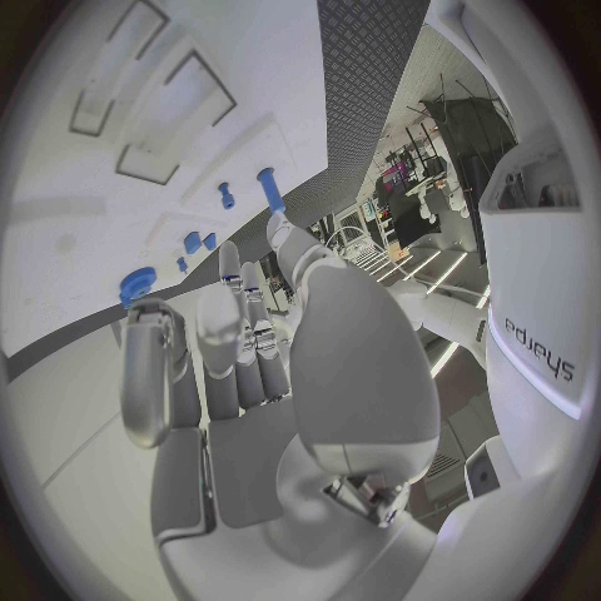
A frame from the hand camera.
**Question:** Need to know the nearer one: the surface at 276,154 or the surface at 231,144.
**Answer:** surface at 231,144

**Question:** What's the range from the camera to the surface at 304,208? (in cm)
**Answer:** 40.5

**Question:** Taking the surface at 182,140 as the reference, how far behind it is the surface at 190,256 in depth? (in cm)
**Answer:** 19.8

